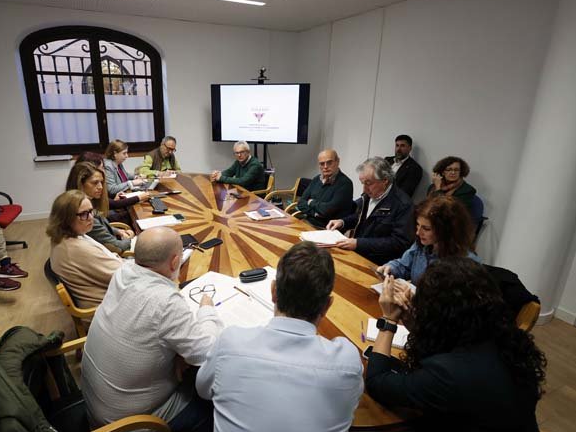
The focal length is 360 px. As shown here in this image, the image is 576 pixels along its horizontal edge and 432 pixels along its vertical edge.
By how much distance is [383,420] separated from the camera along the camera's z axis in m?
1.08

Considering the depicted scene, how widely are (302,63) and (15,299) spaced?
5.46 metres

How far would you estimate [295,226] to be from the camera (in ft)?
8.71

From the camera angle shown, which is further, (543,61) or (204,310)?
(543,61)

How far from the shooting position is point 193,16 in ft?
16.1

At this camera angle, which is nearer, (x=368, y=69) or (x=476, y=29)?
(x=476, y=29)

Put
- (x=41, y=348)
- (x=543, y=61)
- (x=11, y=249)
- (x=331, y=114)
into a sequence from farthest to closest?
(x=331, y=114) > (x=11, y=249) > (x=543, y=61) > (x=41, y=348)

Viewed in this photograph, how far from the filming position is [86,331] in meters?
1.81

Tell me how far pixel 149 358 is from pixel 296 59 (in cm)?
618

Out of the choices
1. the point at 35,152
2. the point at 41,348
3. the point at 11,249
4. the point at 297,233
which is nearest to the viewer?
the point at 41,348

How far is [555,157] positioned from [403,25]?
98.7 inches

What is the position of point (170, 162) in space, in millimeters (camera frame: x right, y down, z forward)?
(-1642, -742, 4794)

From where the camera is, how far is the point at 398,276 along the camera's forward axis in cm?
197

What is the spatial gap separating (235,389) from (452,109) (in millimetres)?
3903

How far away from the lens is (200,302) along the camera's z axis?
4.93 ft

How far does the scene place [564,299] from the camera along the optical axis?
3180 mm

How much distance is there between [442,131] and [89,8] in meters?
4.60

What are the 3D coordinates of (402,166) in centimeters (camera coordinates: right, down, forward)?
(131, -58, 429)

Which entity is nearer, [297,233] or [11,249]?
[297,233]

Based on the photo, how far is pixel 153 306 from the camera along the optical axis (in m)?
1.14

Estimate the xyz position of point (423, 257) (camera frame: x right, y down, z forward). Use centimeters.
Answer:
(69, 21, 190)

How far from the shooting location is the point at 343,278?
6.18 feet

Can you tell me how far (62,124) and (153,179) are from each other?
2.11 m
